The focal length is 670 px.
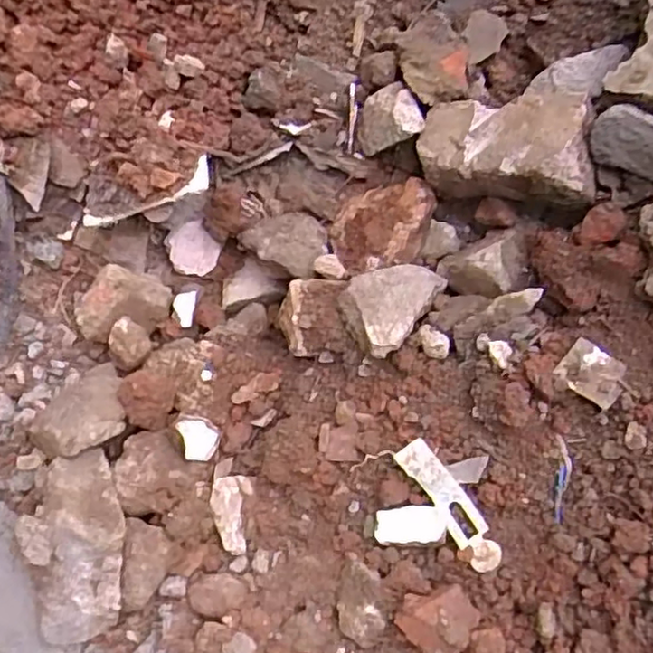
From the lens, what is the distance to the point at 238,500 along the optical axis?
839 mm

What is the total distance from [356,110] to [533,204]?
27.0cm

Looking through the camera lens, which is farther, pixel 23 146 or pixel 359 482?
pixel 23 146

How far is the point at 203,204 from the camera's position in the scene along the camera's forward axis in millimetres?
995

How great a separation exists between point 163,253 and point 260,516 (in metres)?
0.436

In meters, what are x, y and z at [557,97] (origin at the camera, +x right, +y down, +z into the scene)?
(0.262, -0.260, 0.755)

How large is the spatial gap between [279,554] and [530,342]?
0.395 meters

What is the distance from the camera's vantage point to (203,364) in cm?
92.1

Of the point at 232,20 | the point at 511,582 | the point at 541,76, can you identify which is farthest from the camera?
the point at 232,20

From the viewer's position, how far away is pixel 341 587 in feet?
2.527

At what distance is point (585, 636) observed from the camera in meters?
0.675

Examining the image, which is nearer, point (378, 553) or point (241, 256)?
point (378, 553)

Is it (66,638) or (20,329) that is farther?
(20,329)

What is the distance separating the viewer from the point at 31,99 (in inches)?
37.28

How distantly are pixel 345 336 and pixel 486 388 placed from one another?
18.0 cm

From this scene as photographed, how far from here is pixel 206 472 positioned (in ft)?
2.875

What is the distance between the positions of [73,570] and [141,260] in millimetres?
456

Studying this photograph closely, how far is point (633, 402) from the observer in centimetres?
68.6

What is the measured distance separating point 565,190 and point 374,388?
0.314 m

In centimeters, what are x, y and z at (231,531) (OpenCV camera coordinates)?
(-11.6, 25.0, 82.6)

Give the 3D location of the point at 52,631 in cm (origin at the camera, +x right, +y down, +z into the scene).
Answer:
(-32.2, 35.9, 80.5)

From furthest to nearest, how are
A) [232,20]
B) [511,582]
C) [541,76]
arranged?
1. [232,20]
2. [541,76]
3. [511,582]

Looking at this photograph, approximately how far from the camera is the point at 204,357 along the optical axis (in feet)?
3.024
